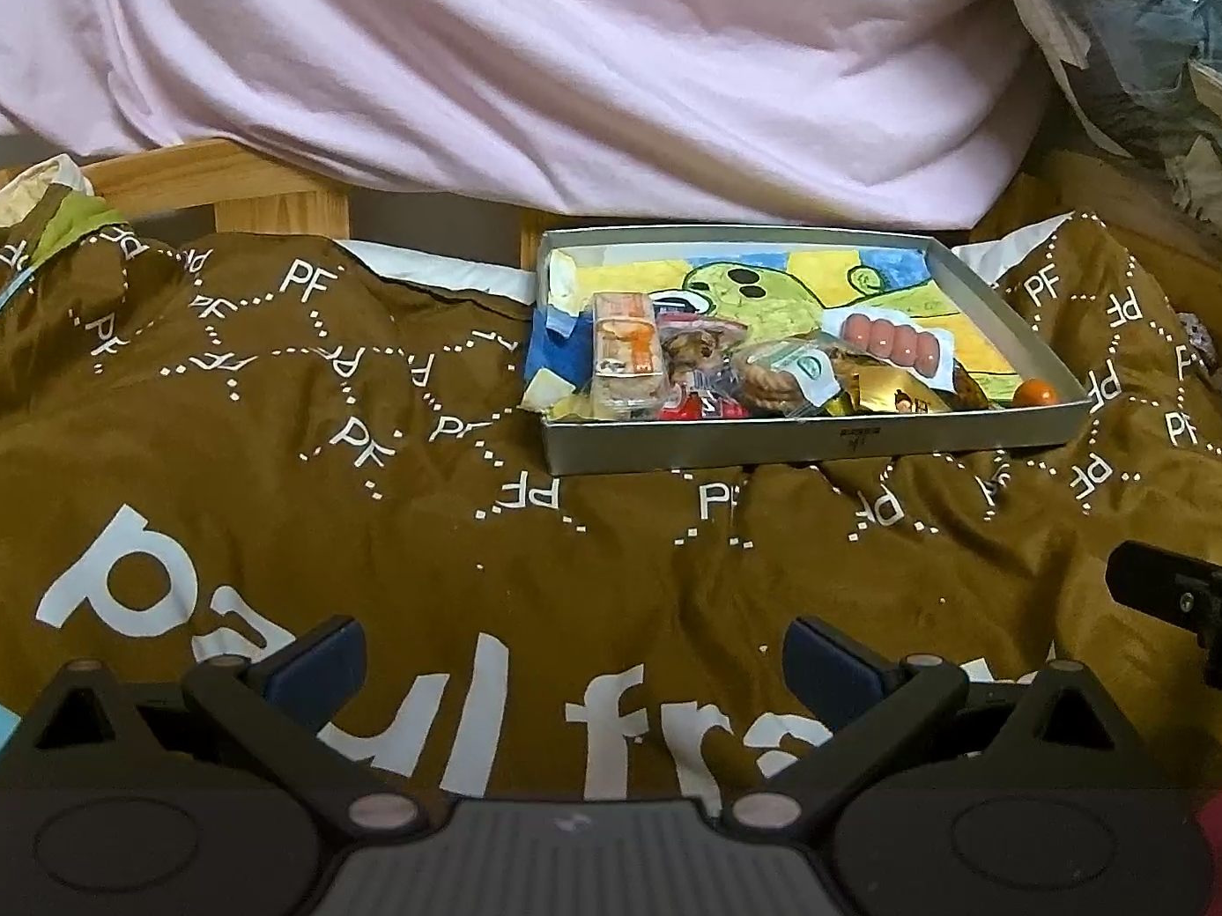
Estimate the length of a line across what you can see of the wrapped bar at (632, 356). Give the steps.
Physical size ≈ 3.5 cm
Edges: (592, 356), (662, 356)
Size in pixels = 662 - 592 = 70 px
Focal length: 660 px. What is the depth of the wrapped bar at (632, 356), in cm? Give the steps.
Depth = focal length × physical size / size in pixels = 660 × 3.5 / 70 = 33.0 cm
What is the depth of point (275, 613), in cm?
22.4
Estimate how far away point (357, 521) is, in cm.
29.0
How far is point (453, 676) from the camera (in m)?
0.216
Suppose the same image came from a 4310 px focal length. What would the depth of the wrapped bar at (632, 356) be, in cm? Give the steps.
Depth = focal length × physical size / size in pixels = 4310 × 3.5 / 70 = 215.5 cm
